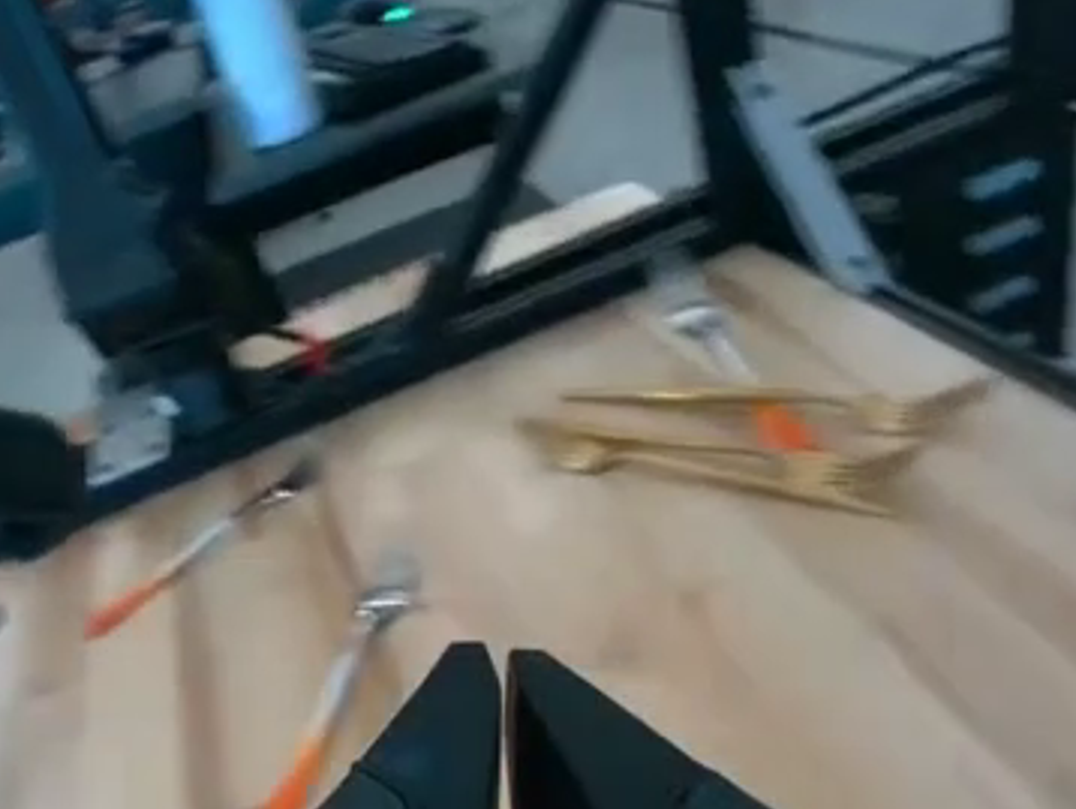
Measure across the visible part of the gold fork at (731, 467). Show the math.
Real span ≈ 16.3 cm
Edges: (543, 453), (887, 479)
Span in the image = sqrt((887 - 543)^2 + (479 - 453)^2) = 345 px
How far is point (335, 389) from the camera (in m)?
0.61
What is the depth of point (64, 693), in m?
0.48
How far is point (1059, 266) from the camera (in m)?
0.68
